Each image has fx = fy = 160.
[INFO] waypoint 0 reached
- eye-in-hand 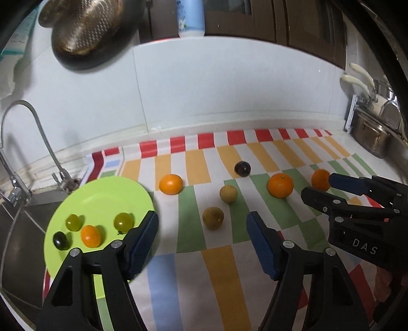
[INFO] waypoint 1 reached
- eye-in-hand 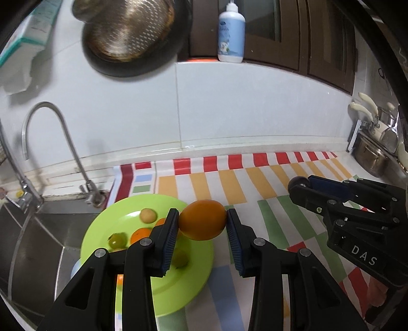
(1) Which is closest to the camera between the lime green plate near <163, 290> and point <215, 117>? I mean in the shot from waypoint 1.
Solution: The lime green plate near <163, 290>
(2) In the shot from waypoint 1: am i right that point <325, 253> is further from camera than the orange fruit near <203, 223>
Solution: Yes
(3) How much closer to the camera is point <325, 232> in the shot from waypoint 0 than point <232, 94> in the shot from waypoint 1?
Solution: 15.3 cm
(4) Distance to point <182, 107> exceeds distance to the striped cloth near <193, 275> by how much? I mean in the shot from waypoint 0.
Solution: Roughly 17.9 cm
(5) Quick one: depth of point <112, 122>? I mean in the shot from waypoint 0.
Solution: Roughly 31.2 cm
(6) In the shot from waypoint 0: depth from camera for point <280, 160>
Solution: Roughly 30.1 cm
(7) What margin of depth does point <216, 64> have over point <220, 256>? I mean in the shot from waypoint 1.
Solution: Roughly 5.8 cm
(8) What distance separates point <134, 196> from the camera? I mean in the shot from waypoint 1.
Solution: Roughly 28.3 cm
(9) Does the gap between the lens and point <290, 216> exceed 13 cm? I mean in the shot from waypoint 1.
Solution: Yes
